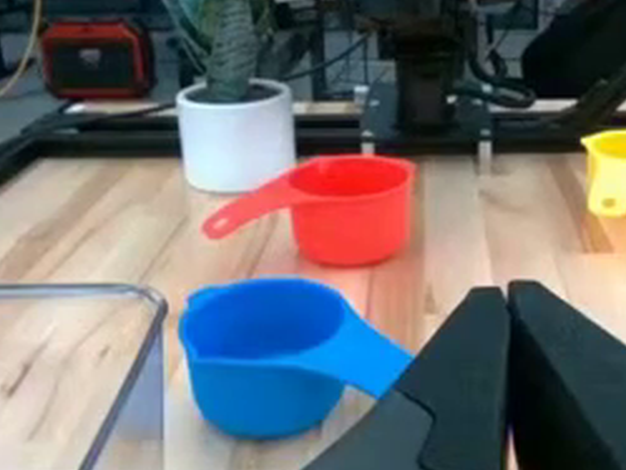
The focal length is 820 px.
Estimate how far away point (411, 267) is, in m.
0.545
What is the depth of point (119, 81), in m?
3.962
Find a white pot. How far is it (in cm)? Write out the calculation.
Pixel: (237, 134)
Endpoints: (182, 140), (292, 133)
Size in the image = sqrt((292 - 182)^2 + (140 - 133)^2) = 110 px
Actual size: about 9.0 cm
Depth = focal length * actual size / size in the image = 820 * 9.0 / 110 = 67.1 cm
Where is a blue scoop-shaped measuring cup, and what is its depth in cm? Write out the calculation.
Pixel: (277, 315)
Endpoints: (192, 375), (375, 331)
Size in the image = sqrt((375 - 192)^2 + (375 - 331)^2) = 188 px
Actual size: about 8.4 cm
Depth = focal length * actual size / size in the image = 820 * 8.4 / 188 = 36.6 cm
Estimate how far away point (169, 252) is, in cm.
56.9
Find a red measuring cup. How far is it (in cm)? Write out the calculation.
Pixel: (345, 192)
Endpoints: (219, 211), (411, 211)
Size in the image = 411 - 219 = 192 px
Actual size: about 12.6 cm
Depth = focal length * actual size / size in the image = 820 * 12.6 / 192 = 53.8 cm
